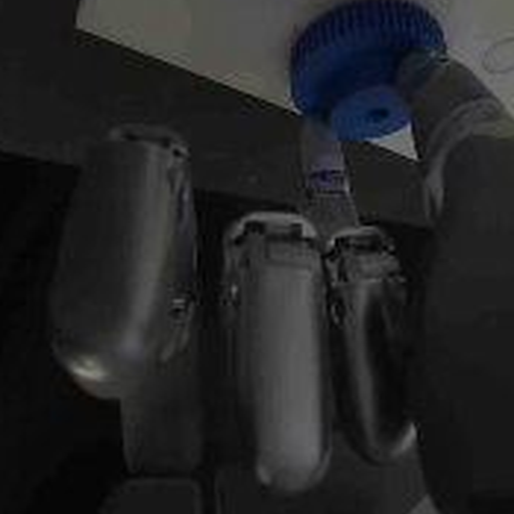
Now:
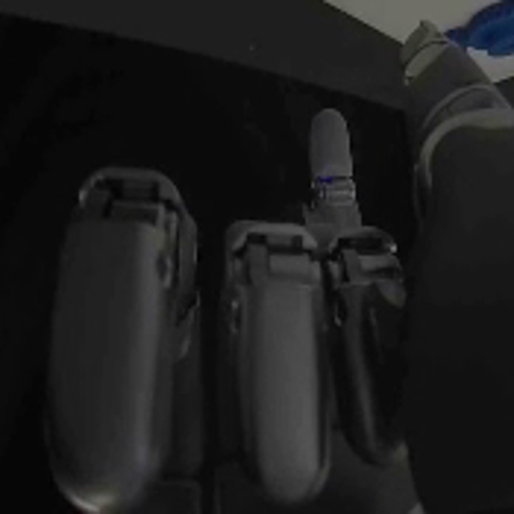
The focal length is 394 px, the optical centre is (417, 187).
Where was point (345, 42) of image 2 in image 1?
[363, 170]
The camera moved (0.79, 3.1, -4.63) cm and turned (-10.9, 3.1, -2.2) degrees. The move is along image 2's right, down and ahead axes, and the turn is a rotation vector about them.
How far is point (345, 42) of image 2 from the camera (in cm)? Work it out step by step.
Match in image 1: (363, 170)
Lens distortion: too large to triangulate
Depth ≈ 29.4 cm
